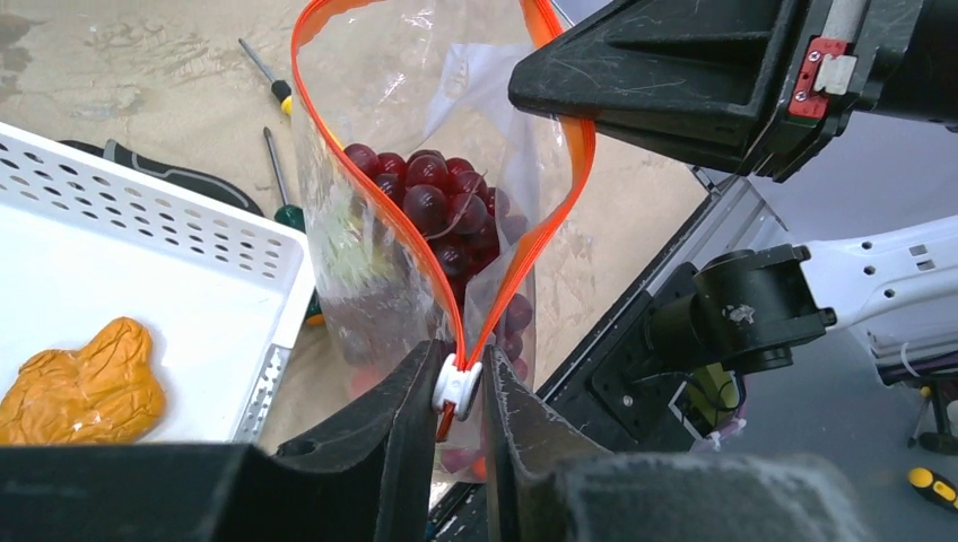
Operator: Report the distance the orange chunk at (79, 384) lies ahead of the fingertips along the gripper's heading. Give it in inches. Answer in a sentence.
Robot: Along the tool axis, the orange chunk at (79, 384) sits beyond the tool tip by 1.8 inches.
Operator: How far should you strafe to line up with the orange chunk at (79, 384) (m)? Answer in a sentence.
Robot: Lining my fingers up with the orange chunk at (79, 384) takes a sideways move of 0.208 meters to the left.
